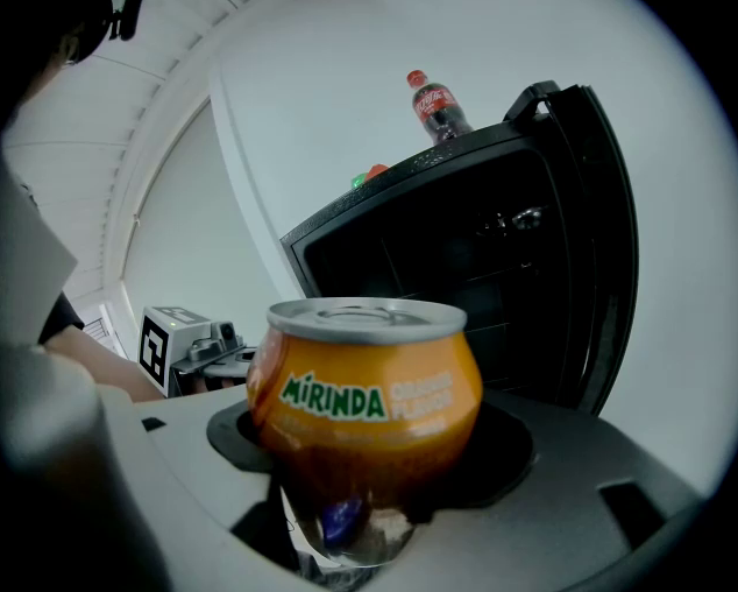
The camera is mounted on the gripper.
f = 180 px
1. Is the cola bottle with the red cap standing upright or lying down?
Standing upright
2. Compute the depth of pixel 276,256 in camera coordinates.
659 mm.
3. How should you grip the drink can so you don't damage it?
Gently around its sides, without crushing it
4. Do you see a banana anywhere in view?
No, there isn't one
